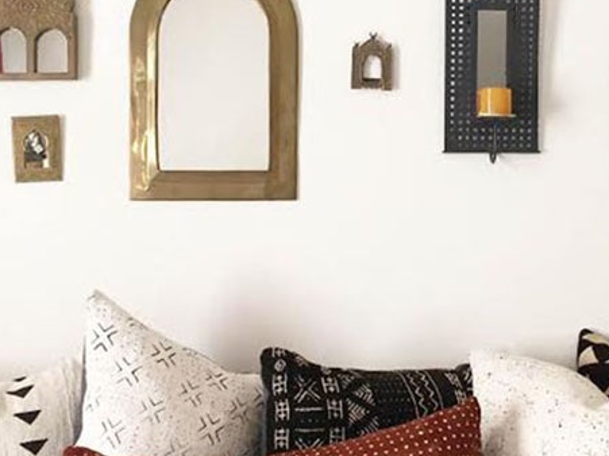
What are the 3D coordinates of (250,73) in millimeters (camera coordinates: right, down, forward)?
(-106, -306, 2628)

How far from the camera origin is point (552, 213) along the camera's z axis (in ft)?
8.64

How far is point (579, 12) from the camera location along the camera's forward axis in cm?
261

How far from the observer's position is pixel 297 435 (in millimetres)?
2275

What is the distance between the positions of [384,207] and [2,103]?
2.57 ft

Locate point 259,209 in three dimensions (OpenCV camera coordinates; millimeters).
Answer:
(-88, -37, 2655)

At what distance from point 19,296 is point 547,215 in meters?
1.06

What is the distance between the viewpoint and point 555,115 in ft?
8.60

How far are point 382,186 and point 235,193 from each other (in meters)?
0.29

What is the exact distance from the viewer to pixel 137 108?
2638 millimetres

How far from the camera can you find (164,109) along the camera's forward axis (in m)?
2.64

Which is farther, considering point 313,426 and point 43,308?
point 43,308

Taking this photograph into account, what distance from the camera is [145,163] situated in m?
2.65

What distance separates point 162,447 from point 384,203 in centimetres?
70

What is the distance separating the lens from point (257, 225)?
2.66 metres

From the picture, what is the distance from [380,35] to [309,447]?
0.85 metres

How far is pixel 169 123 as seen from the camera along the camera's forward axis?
8.66ft

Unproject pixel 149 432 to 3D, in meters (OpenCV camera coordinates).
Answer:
(-0.26, 0.34, 2.24)

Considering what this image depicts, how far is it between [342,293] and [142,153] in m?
0.48
